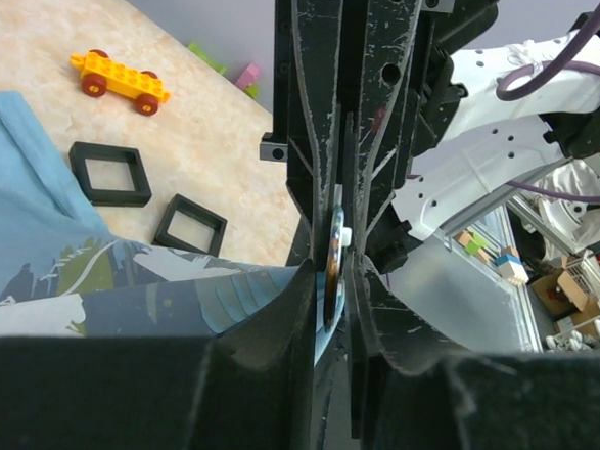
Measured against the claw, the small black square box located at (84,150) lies left.
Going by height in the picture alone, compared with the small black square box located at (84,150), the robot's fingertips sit lower.
